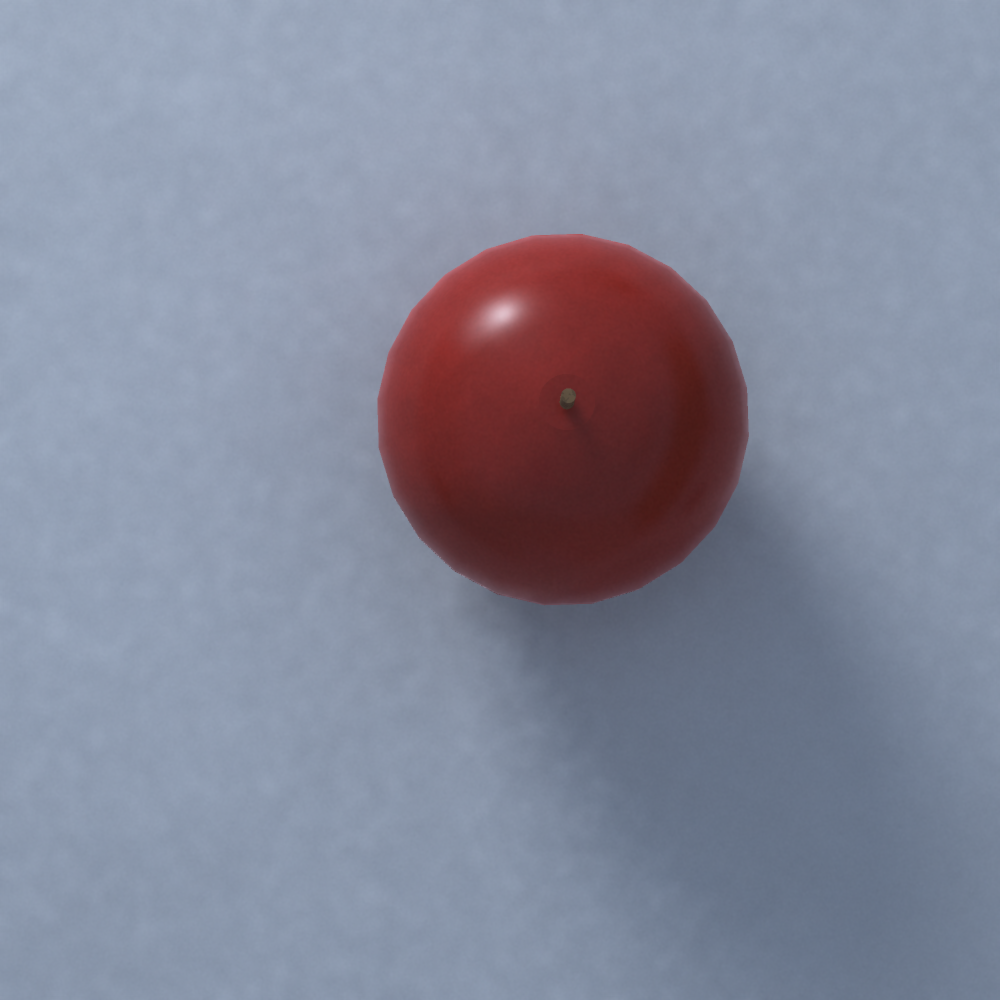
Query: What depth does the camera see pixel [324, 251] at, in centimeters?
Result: 56.2
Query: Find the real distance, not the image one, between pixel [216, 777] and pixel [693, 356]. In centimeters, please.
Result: 12.7
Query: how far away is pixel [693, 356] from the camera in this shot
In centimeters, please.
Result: 50.6
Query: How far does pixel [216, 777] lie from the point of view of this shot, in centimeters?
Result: 55.5
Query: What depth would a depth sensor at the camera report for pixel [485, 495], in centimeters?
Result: 50.2
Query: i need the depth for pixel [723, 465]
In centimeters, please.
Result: 51.2
